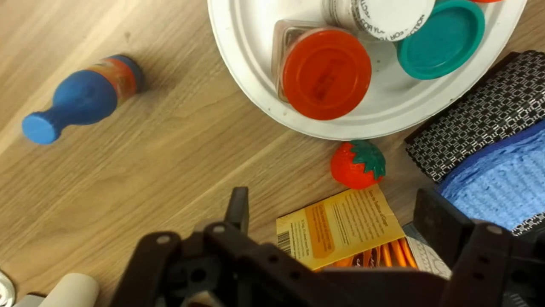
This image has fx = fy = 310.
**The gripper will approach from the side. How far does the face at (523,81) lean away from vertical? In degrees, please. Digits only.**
2

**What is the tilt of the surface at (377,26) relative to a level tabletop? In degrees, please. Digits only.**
8

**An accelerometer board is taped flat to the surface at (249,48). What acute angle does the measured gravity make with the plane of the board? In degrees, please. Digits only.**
46

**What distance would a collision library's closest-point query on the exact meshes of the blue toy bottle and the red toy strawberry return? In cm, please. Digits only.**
16.9

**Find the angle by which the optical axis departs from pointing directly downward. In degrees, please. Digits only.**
29

